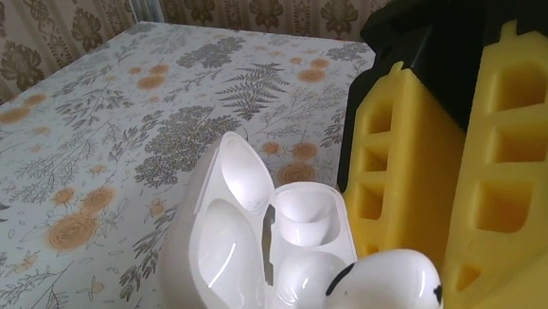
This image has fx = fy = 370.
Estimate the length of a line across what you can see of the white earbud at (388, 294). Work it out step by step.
Physical size ≈ 2.5 cm
Opposite edges: (321, 304), (441, 287)
Size in pixels = √((441 − 321)² + (304 − 287)²) = 121 px
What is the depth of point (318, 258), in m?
0.088
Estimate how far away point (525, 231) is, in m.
0.064
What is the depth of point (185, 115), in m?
0.477
